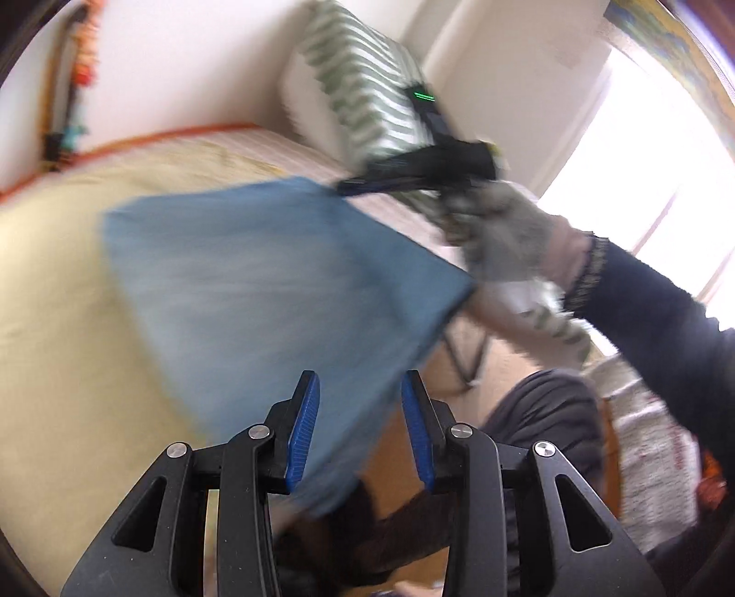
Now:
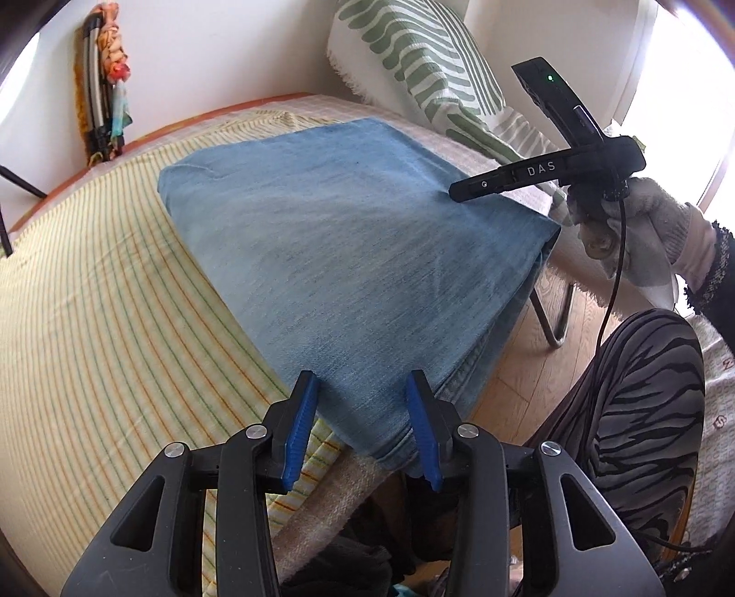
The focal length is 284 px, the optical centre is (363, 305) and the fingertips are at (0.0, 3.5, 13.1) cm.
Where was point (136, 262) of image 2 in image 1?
[77, 302]
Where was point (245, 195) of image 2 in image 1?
[178, 255]
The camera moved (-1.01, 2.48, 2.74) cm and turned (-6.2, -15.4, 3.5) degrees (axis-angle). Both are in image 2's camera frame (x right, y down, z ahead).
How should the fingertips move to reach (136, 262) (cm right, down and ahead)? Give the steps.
In image 1: (77, 302)
Lens distortion: too large to triangulate
Depth ≈ 15.6 cm
Right of the camera ≈ -16.6 cm
Down from the camera ≈ -3.1 cm
From the fingertips = (right, down, depth) − fingertips = (-16.6, -3.1, 15.6) − (0.0, 3.5, 13.1) = (-16.6, -6.6, 2.5) cm
Would the fingertips close on that exact spot? no
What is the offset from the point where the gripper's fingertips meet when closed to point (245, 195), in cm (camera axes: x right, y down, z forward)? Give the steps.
In image 1: (178, 255)
Lens distortion: too large to triangulate
Depth ≈ 16.3 cm
Right of the camera ≈ -7.7 cm
Down from the camera ≈ -7.1 cm
From the fingertips = (right, down, depth) − fingertips = (-7.7, -7.1, 16.3) − (0.0, 3.5, 13.1) = (-7.7, -10.6, 3.2) cm
Would the fingertips close on that exact spot? no
